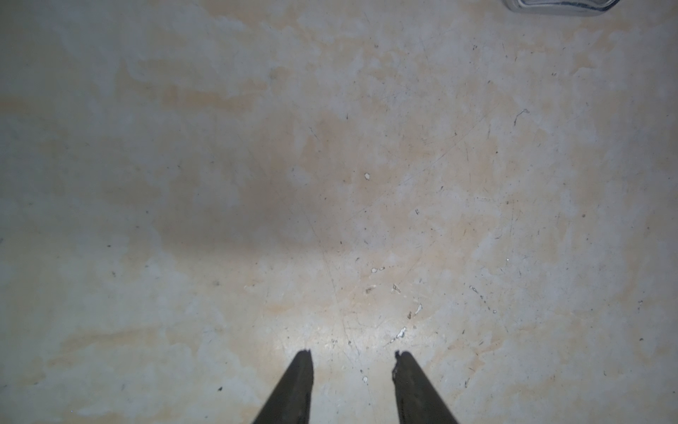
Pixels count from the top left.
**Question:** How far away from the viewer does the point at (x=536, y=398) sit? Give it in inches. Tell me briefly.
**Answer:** From the viewpoint of this photo, the point at (x=536, y=398) is 8.3 inches away.

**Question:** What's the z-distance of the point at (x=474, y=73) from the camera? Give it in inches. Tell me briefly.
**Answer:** The range from the camera to the point at (x=474, y=73) is 6.8 inches.

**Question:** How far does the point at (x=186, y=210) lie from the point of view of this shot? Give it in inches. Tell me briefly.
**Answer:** Seen from the camera, the point at (x=186, y=210) lies at a depth of 5.7 inches.

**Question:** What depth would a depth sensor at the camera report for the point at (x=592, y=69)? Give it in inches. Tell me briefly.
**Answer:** The point at (x=592, y=69) sits 7.6 inches from the camera.

